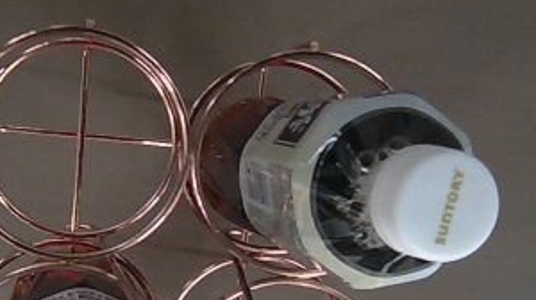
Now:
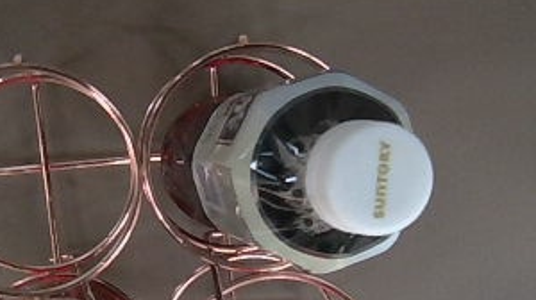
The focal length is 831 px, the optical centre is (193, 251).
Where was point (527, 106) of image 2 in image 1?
[530, 213]
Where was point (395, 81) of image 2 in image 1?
hidden
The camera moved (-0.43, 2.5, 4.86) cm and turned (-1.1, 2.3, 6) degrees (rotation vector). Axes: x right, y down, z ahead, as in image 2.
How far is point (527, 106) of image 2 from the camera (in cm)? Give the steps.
In image 1: (530, 213)
Lens distortion: small
Corrected for the turn = (530, 213) rotated by (1.1, -2.3, -6) degrees = (486, 165)
Shift in y = 165 - 106 = 59 px
Pixels from centre = 165 - 251 = -86 px
Depth = (focal length · move down - pixels from centre · move ahead) / shift = (831 · 2.5 - (-86) · 4.86) / 59 = (2077.5 - (-417.96)) / 59 = 2495.46 / 59 = 42.3 cm
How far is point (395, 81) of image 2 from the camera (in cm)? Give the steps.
In image 1: hidden, so can't triangulate
Depth by eye ≈ 41.9 cm
